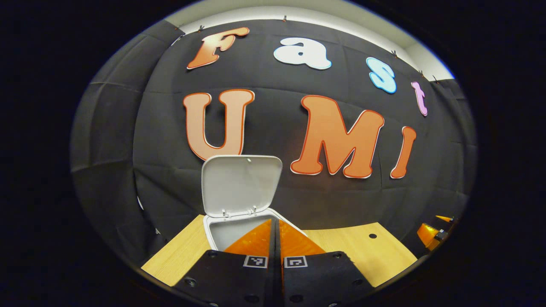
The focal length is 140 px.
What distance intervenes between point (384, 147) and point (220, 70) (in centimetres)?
77.5

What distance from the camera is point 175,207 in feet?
1.91

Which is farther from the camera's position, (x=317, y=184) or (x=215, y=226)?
(x=317, y=184)

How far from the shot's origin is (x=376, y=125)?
1.361 ft

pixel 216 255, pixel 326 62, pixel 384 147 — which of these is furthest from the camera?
pixel 384 147

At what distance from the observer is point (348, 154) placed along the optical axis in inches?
17.83

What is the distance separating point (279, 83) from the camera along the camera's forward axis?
41.5 centimetres

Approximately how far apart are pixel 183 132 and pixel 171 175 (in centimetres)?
24.0

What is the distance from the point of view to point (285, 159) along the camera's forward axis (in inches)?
18.68

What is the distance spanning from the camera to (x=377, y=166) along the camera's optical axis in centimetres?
47.2

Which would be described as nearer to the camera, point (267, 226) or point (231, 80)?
point (267, 226)

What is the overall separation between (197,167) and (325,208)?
604 mm

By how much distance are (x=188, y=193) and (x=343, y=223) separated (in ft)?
2.71

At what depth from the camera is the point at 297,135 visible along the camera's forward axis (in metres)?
0.45

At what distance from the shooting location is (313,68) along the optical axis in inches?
15.66

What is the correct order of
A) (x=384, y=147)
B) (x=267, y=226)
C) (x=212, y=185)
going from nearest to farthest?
(x=267, y=226) → (x=212, y=185) → (x=384, y=147)

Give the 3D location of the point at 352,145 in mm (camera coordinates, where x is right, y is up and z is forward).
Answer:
(288, 56, 441)

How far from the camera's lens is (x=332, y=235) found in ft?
1.94

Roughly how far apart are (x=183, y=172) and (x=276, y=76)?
0.59m

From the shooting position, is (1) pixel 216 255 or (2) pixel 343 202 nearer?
(1) pixel 216 255

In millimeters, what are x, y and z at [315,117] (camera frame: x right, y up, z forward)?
(141, 157, 425)

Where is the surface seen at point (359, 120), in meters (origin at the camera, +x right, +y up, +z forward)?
(0.316, 0.161, 0.415)

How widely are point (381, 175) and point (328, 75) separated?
542mm
